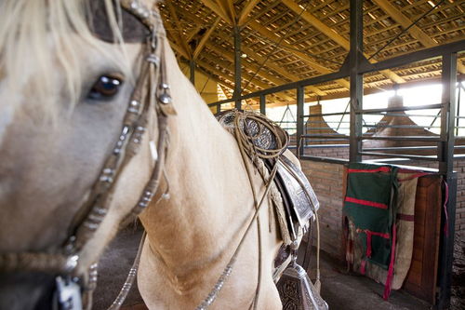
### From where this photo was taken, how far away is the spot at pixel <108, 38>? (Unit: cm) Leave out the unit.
82.2

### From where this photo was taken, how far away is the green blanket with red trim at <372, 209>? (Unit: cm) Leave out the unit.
266.6

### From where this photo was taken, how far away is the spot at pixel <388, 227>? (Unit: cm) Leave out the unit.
252.0

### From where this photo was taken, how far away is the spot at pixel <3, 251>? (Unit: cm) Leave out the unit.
75.9

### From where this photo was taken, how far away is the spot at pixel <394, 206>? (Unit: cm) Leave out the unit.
251.9

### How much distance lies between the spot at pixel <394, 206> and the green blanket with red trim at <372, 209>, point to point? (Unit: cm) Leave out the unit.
19.0

